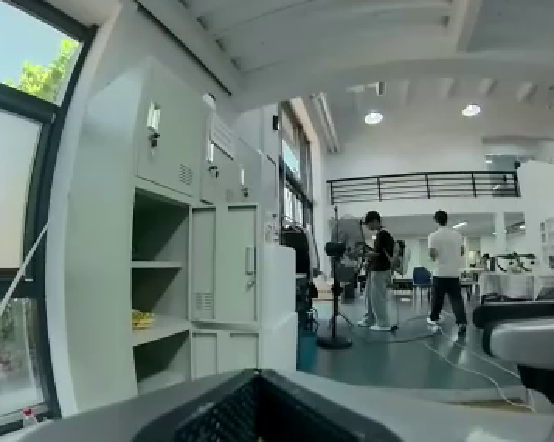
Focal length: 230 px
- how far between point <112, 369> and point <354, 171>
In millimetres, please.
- Roughly 5266mm in a straight line.
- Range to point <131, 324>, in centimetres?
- Estimated at 51.1cm.
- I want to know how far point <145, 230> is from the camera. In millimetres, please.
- The camera is 909mm from point <145, 230>.
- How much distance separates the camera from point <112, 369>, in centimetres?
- Estimated at 48.5cm.
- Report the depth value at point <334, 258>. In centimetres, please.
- Depth: 249.0cm.
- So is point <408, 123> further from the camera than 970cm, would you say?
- Nope
